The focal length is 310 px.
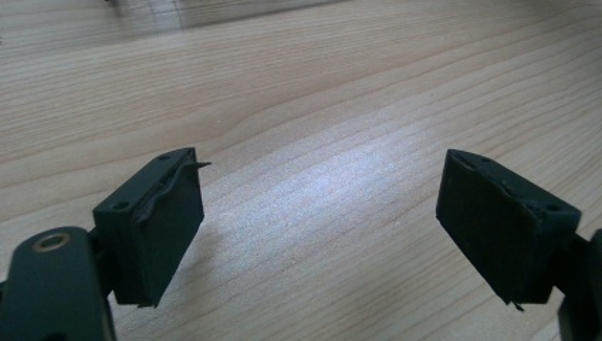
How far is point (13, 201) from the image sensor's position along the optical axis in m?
0.12

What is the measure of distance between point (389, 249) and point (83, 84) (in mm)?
160

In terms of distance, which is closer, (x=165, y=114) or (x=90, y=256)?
(x=90, y=256)

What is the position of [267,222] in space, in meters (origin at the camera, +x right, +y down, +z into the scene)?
(-0.014, 0.022, 0.129)

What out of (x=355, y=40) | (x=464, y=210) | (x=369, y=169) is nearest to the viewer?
(x=464, y=210)

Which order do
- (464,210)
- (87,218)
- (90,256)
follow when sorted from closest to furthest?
(90,256) → (464,210) → (87,218)

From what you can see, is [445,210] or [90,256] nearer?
[90,256]

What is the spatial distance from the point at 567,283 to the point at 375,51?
15.7 centimetres

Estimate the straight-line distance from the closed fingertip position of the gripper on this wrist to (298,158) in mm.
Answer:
38

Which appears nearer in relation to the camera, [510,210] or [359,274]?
[510,210]

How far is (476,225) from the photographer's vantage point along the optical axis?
84mm

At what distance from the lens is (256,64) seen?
0.17m

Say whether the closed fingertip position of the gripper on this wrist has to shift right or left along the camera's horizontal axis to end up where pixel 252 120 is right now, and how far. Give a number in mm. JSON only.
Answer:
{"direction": "left", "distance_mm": 29}

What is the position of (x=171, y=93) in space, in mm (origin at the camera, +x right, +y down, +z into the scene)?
(-64, -38, 150)

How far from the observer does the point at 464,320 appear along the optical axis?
0.404ft

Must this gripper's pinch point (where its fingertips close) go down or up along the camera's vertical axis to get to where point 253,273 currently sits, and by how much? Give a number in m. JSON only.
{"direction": "down", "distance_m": 0.044}

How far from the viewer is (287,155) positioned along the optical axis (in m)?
0.14

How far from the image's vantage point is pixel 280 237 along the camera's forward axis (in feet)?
0.42

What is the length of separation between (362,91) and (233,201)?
9.4cm

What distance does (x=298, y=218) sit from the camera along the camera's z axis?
13.2 centimetres

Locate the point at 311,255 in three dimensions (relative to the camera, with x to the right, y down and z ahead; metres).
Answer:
(0.004, 0.034, 0.126)

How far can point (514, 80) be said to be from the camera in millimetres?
198

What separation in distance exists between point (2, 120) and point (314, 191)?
0.14 meters

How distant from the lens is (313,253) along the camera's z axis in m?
0.13

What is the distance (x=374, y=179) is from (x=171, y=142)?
9.5 cm

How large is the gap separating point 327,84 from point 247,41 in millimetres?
52

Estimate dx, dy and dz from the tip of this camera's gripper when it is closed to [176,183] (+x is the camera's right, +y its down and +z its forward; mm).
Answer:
(-39, 8, -23)
